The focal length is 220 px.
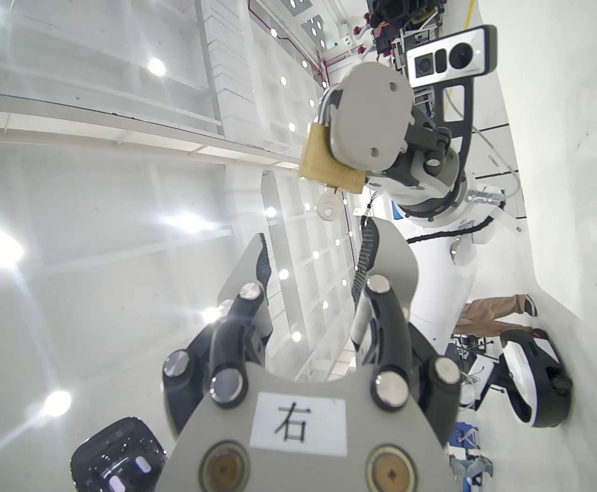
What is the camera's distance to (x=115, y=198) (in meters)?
3.011

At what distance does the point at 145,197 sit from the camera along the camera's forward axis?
3.291 m

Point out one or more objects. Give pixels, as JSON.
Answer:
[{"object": "shackle", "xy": [322, 108]}]

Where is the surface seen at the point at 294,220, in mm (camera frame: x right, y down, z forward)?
(-60, -288, 5212)

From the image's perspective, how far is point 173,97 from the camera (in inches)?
145.42

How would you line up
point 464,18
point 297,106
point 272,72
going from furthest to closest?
point 297,106 > point 272,72 > point 464,18

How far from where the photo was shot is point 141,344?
3.085 meters

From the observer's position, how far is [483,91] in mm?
2368

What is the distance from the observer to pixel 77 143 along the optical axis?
246.8cm

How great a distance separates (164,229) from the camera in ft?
11.336

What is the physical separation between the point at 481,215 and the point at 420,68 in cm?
14.4

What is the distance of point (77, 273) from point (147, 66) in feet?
10.839

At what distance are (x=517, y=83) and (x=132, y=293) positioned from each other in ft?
13.185

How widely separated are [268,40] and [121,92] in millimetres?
3513

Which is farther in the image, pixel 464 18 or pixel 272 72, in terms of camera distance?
pixel 272 72

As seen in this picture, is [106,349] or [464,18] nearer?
[464,18]

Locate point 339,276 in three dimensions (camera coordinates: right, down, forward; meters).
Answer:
(1.208, 1.250, 6.317)

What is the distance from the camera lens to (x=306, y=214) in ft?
18.245
